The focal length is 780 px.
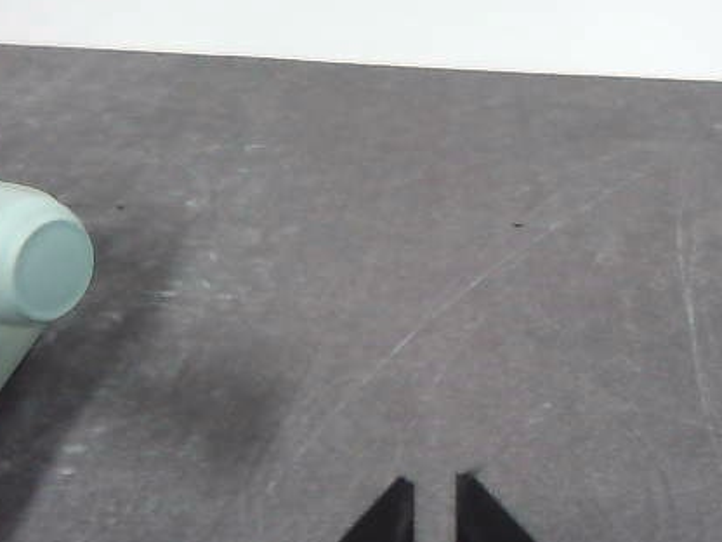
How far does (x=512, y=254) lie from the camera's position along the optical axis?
42.0cm

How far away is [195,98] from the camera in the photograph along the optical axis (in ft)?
2.014

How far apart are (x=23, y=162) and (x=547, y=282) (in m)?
0.328

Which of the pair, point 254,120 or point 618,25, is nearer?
point 254,120

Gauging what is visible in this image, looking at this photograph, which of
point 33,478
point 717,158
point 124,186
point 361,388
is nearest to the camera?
point 33,478

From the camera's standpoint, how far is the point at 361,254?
417mm

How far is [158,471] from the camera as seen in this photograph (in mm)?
284

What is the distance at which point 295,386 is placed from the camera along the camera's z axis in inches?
12.73

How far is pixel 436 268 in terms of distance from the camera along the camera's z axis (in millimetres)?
406

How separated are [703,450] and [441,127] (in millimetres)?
341

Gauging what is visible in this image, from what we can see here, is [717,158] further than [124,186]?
Yes

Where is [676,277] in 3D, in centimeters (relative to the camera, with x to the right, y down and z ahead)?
(16.6, 0.3, 40.1)

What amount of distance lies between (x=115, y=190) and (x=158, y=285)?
0.368ft

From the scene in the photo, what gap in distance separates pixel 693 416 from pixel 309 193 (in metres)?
0.260

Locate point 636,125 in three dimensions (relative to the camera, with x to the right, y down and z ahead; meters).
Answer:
(0.210, -0.111, 0.591)

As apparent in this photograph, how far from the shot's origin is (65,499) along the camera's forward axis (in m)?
0.272

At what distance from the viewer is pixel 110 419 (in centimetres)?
30.6

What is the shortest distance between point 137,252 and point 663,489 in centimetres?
27.8

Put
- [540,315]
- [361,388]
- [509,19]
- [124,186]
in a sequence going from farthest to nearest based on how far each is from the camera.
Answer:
[509,19], [124,186], [540,315], [361,388]

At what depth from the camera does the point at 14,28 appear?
2.336 feet

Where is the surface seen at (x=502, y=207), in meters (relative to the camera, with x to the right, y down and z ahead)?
(0.085, -0.038, 0.468)

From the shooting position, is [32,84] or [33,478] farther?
[32,84]

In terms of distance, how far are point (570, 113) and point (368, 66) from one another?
0.608ft
